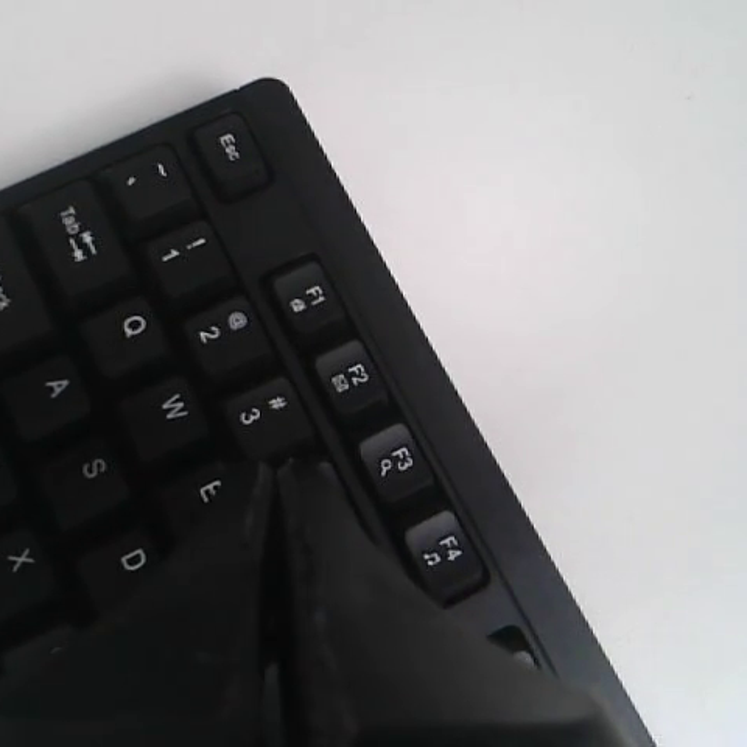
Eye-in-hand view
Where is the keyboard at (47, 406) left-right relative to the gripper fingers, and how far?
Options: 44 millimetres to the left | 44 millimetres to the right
44 millimetres to the left
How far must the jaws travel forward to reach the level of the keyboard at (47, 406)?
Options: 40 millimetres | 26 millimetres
40 millimetres
